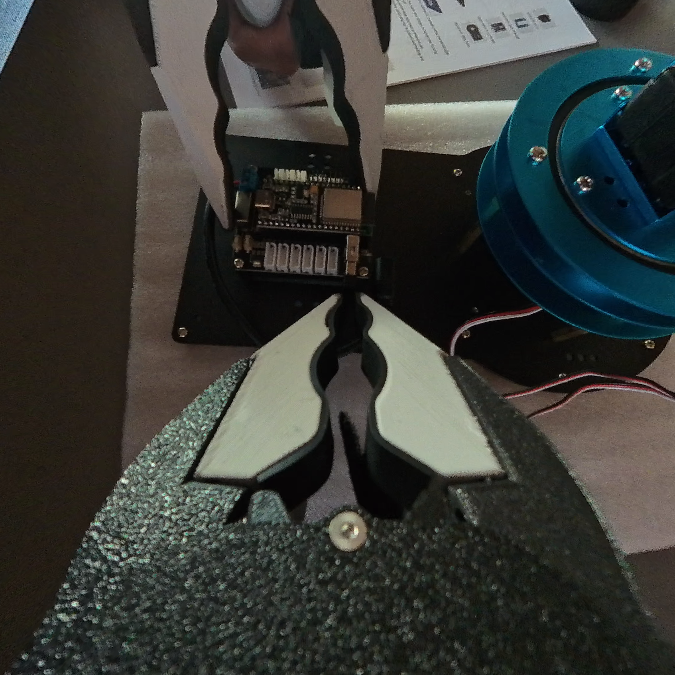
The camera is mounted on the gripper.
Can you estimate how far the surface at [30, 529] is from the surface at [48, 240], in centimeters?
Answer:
14.9
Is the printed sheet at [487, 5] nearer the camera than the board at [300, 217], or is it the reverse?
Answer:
board
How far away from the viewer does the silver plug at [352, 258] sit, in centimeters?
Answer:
14.6
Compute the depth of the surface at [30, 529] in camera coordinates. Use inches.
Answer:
6.2
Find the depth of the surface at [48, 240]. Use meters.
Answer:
0.190
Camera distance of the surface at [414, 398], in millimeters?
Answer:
80
